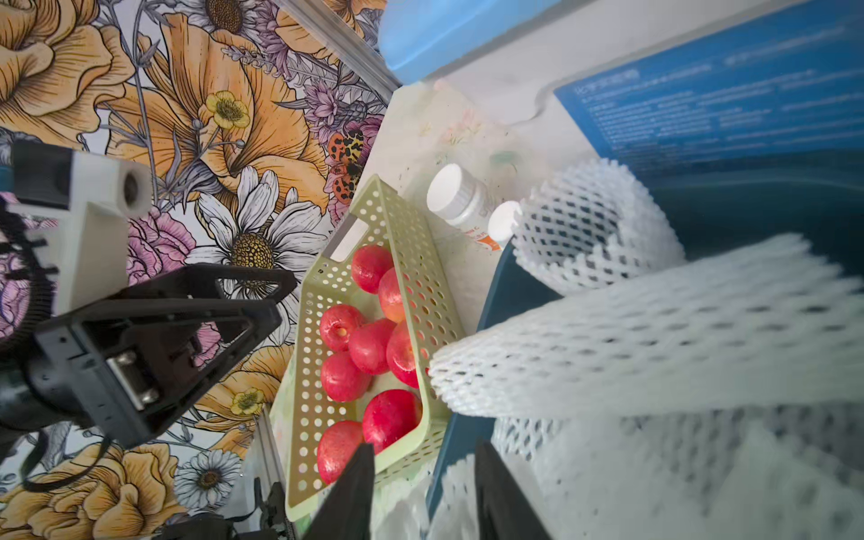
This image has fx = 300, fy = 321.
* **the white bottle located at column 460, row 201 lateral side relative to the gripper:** Right.
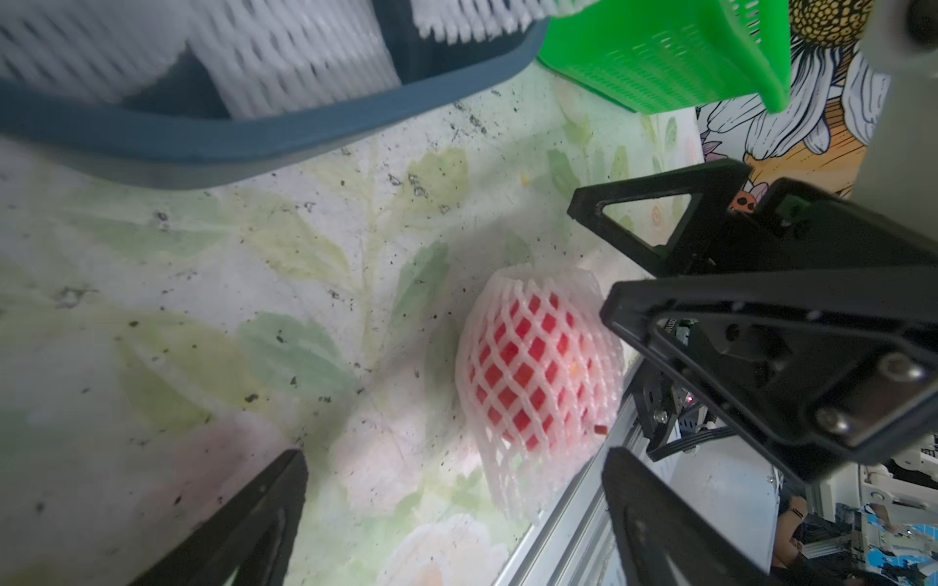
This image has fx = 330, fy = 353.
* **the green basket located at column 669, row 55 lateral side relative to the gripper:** Right.
